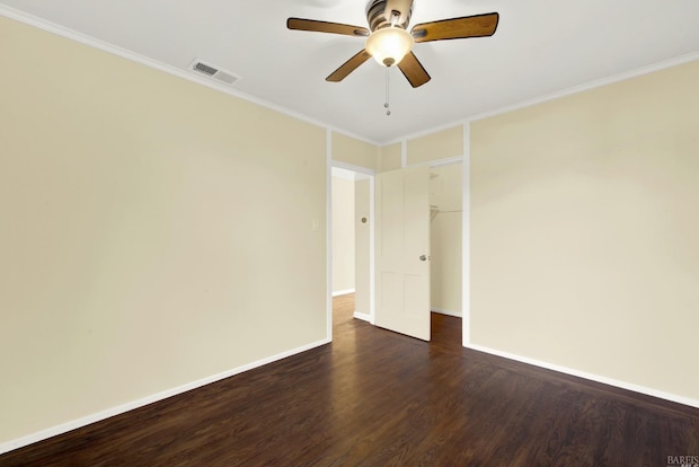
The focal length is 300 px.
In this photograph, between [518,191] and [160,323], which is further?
[518,191]

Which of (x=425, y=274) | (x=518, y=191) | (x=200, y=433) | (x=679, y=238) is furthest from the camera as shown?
(x=425, y=274)

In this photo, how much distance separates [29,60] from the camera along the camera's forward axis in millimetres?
1855

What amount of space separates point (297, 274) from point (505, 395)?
85.9 inches

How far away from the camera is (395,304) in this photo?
390cm

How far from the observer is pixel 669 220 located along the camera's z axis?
2339mm

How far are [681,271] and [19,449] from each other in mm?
4659

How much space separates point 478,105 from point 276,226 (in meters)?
2.40

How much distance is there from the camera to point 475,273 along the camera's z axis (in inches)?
131

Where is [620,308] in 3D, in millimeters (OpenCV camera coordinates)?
(2275, 630, 2518)

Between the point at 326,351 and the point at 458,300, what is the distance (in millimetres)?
2427

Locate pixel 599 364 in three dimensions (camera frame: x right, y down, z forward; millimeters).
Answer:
(2171, 1143, 2603)

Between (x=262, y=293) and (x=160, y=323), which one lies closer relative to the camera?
(x=160, y=323)

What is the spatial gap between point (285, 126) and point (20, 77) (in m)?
1.90

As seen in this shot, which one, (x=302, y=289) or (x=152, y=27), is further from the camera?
(x=302, y=289)

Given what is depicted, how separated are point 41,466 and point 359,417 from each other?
186 centimetres

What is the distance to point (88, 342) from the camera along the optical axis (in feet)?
6.59

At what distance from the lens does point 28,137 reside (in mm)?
1841

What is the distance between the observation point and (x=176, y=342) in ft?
7.83

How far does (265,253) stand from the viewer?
2.96 meters

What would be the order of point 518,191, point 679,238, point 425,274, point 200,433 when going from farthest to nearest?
point 425,274, point 518,191, point 679,238, point 200,433

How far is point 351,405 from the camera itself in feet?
7.38

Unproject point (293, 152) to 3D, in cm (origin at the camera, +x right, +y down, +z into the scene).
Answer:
(-60, -87, 320)
